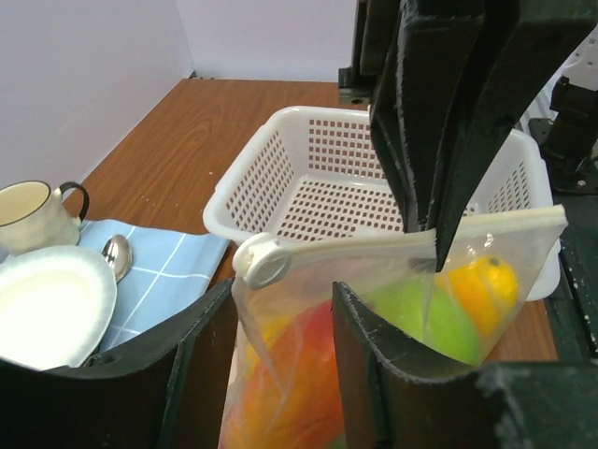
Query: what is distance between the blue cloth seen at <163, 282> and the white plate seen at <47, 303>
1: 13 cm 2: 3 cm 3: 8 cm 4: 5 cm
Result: 1: 13 cm
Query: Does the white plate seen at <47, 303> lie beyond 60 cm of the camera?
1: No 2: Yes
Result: 1: No
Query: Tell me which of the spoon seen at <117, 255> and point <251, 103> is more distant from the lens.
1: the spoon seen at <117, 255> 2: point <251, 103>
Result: 2: point <251, 103>
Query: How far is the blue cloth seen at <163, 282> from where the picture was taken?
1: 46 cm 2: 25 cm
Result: 1: 46 cm
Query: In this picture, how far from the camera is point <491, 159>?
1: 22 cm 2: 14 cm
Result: 2: 14 cm
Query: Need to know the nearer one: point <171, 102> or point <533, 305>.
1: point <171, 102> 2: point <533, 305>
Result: 2: point <533, 305>
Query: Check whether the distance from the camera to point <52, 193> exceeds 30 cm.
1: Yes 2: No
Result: 1: Yes
